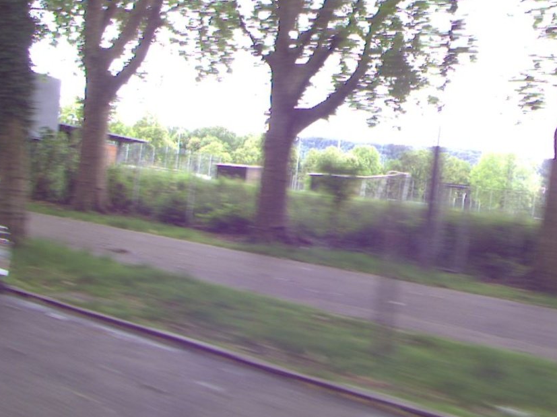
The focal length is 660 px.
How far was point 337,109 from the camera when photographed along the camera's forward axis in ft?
57.7

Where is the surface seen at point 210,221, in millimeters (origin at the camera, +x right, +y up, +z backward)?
(-1910, -365, -19481)

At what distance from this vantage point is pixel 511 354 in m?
7.45

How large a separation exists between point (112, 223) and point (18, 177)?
7.60m

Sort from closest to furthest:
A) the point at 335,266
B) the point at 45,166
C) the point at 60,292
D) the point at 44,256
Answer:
the point at 60,292, the point at 44,256, the point at 335,266, the point at 45,166

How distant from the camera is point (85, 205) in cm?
2126

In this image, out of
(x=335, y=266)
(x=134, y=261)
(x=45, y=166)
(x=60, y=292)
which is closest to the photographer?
(x=60, y=292)

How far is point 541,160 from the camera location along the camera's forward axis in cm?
3265

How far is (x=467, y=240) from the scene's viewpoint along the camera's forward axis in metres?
14.9

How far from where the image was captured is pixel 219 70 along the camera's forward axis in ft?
92.0

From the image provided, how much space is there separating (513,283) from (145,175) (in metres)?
17.0

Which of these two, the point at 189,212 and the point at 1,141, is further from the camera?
the point at 189,212

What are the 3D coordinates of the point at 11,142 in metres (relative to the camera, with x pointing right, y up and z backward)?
(-4.29, 1.02, -11.39)

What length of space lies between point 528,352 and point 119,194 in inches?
674

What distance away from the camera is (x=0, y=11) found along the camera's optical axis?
36.6 feet

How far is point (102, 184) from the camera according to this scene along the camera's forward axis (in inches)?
848

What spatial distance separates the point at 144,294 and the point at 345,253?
710 centimetres

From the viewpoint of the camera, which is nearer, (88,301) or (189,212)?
(88,301)

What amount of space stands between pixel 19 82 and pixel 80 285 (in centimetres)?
387

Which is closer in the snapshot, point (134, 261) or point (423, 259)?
point (134, 261)

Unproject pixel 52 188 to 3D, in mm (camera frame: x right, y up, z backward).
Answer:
(-7913, 674, -24716)

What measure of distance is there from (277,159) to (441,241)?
460cm

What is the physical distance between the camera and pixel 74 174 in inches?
931
